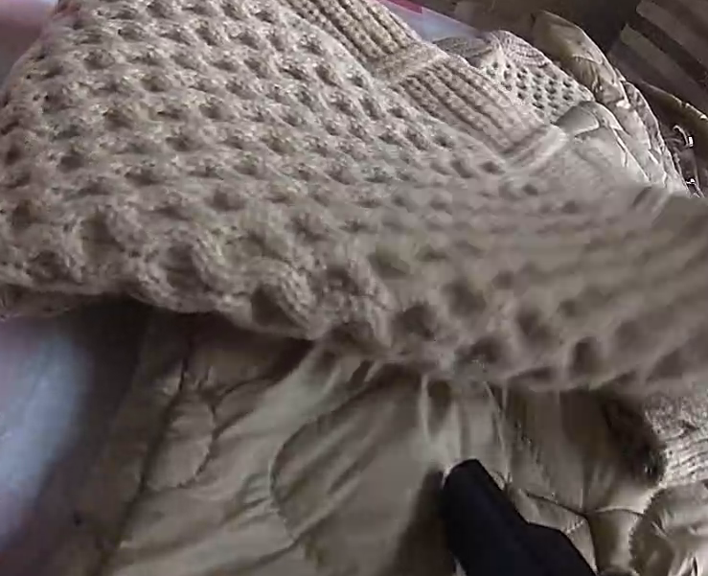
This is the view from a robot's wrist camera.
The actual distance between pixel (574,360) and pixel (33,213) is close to 11.7 cm.
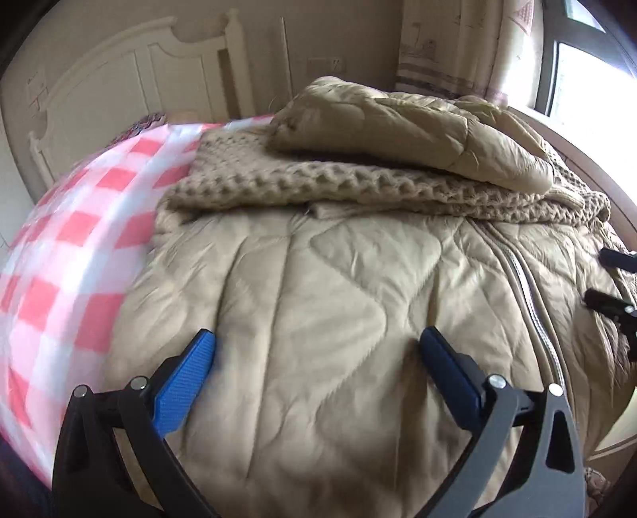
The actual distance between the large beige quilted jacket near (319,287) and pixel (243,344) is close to 4.6 cm.
